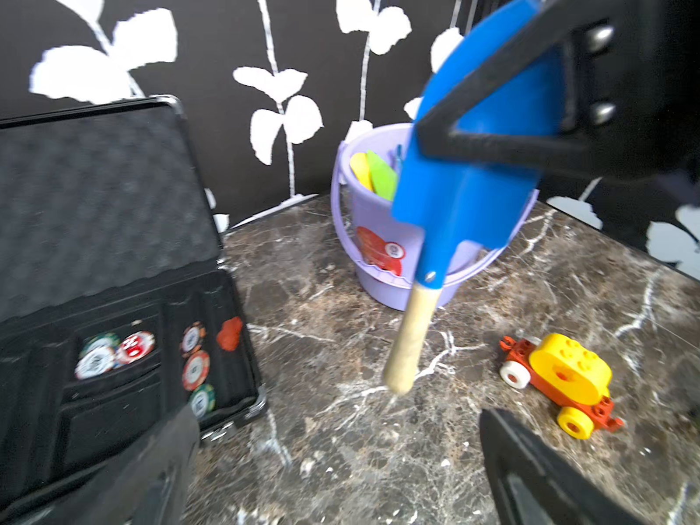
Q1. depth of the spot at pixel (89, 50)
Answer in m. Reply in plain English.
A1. Measured from the camera, the spot at pixel (89, 50) is 0.321 m away.

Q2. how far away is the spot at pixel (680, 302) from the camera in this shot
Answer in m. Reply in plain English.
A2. The estimated depth of the spot at pixel (680, 302) from the camera is 0.452 m.

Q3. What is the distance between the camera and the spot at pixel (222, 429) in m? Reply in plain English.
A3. The distance from the camera to the spot at pixel (222, 429) is 0.281 m.

